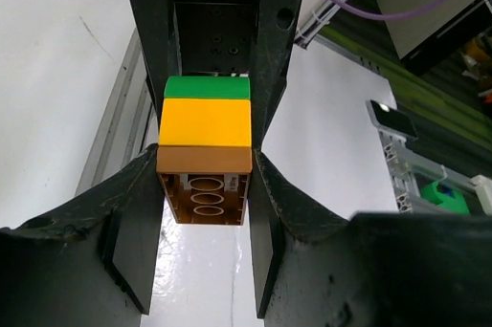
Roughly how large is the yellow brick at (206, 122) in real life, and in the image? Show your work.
Real size ≈ 3.2 cm
Opposite edges: (161, 122), (250, 123)
Size in pixels = √((250 - 161)² + (123 - 122)²) = 89 px
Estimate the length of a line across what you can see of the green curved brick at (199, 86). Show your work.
Real size ≈ 3.2 cm
Opposite edges: (166, 86), (249, 87)
Size in pixels = √((249 - 166)² + (87 - 86)²) = 83 px
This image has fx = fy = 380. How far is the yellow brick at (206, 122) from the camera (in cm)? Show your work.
Distance from the camera = focal length × real size / size in pixels = 380 × 3.2 / 89 = 13.7 cm
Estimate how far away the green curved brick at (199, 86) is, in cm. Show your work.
Distance from the camera = focal length × real size / size in pixels = 380 × 3.2 / 83 = 14.7 cm
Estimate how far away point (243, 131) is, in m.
0.131
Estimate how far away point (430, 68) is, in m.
3.459
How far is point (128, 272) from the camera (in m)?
0.090
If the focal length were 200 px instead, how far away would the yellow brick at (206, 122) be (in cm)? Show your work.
Distance from the camera = focal length × real size / size in pixels = 200 × 3.2 / 89 = 7.2 cm
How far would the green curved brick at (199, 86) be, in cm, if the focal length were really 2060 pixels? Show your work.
Distance from the camera = focal length × real size / size in pixels = 2060 × 3.2 / 83 = 79.4 cm
